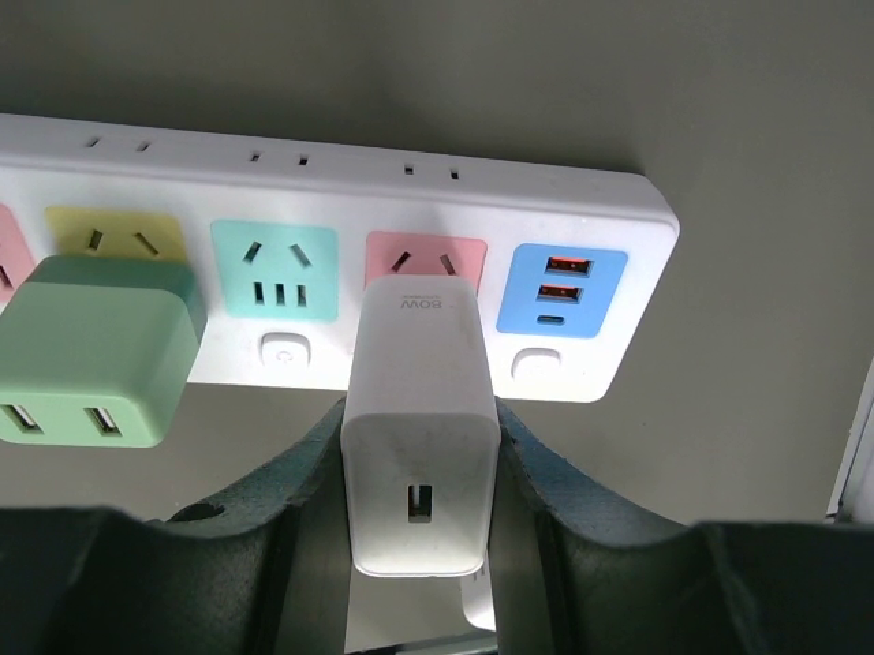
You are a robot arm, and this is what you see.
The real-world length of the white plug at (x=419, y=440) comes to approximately 7.2 cm.
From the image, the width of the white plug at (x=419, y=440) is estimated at 3.0 cm.
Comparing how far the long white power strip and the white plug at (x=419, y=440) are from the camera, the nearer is the white plug.
